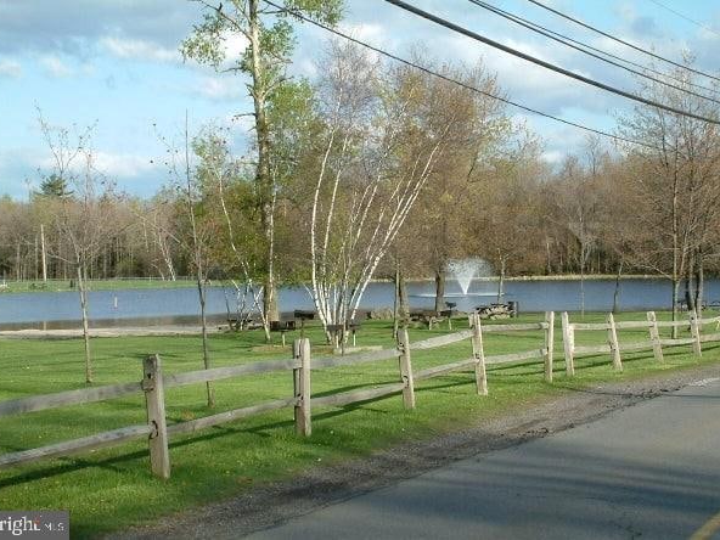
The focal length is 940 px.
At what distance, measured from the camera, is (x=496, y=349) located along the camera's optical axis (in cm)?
2724

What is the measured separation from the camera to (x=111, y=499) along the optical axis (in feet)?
27.6

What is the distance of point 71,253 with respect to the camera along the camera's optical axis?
23.0 m

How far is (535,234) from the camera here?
2194 inches

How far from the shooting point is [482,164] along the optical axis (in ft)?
160

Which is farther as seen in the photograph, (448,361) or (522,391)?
(448,361)

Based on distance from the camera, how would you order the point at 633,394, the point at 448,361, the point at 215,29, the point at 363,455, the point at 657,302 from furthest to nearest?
the point at 657,302
the point at 215,29
the point at 448,361
the point at 633,394
the point at 363,455

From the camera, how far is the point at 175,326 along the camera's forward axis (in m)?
46.2

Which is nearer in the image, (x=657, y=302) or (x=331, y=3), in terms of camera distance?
(x=331, y=3)

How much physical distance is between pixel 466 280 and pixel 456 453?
57.0 meters

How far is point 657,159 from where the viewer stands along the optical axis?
32842 mm

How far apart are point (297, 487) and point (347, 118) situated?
64.9 feet

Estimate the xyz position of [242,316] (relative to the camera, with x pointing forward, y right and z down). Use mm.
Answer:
(41423, -5154, 2056)

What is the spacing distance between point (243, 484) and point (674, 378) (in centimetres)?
1243

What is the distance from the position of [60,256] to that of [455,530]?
16667 mm

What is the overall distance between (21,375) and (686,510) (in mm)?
16760

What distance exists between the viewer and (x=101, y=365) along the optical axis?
24.5m

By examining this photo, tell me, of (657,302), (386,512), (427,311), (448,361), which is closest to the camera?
(386,512)

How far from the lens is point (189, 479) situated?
9.21m

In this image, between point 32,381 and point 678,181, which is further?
point 678,181

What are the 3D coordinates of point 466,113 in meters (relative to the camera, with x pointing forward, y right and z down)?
(38.70, 4.37, -6.42)

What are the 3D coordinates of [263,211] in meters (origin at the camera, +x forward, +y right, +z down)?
(32.42, -3.32, -2.03)

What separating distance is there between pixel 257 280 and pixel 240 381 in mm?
15922
